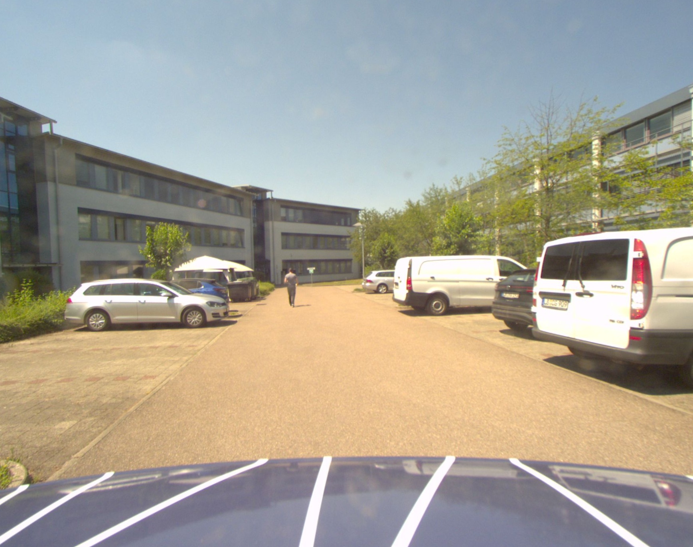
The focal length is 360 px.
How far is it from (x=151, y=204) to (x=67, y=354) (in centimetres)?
2113

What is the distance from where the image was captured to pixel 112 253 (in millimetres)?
22875

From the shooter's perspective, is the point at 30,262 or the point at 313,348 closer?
the point at 313,348

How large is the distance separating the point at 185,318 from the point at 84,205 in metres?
16.7

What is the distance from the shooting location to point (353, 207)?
164ft

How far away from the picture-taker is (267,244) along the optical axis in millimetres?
41366

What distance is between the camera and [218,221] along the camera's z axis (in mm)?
32960

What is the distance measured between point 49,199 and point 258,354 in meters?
19.8

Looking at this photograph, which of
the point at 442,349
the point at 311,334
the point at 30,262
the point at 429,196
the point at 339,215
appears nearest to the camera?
the point at 442,349

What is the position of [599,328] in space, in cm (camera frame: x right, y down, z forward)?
(299, 66, 449)

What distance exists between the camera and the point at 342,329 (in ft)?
33.3

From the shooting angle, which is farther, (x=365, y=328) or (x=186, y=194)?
(x=186, y=194)

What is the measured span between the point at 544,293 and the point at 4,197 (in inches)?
974

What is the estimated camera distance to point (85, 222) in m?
21.4

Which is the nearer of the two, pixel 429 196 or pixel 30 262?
pixel 30 262

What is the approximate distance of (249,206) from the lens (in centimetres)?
3783

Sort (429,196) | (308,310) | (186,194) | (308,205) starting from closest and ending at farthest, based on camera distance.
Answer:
(308,310) < (186,194) < (429,196) < (308,205)

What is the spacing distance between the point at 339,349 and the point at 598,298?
4666 millimetres

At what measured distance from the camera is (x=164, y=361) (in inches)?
275

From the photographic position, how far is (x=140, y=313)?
9938 millimetres

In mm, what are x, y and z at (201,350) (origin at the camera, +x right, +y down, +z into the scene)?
(-3328, 1739, 8068)

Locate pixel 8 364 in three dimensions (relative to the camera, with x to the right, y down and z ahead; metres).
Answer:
(-6.68, 1.79, 6.79)

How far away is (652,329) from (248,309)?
1468 cm
